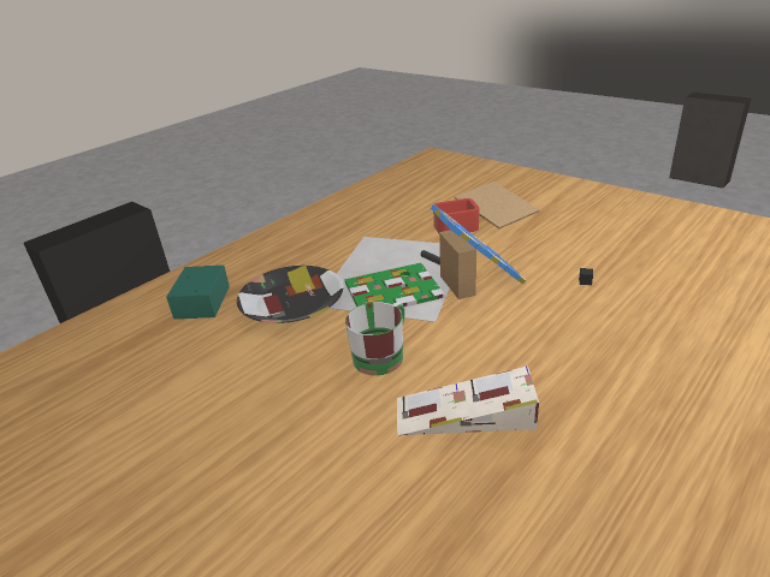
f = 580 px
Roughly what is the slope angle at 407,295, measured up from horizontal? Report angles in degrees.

1

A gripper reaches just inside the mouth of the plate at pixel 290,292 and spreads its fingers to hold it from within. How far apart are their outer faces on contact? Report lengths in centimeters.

17.6

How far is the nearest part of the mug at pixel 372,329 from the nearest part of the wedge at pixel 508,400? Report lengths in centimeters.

5.2

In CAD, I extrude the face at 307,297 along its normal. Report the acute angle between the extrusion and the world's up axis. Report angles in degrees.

0

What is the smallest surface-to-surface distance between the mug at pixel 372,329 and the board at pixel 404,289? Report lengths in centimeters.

6.9

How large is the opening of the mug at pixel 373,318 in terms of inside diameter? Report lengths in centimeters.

7.9

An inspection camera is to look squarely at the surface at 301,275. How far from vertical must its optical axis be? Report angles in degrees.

27

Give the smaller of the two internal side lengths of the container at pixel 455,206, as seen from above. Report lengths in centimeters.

4.8

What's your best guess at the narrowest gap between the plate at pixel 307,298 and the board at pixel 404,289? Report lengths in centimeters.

1.4

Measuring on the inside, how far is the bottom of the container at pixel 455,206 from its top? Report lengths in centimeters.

3.9

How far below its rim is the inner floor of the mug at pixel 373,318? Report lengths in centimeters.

7.2

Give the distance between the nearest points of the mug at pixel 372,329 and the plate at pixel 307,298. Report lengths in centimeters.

9.8

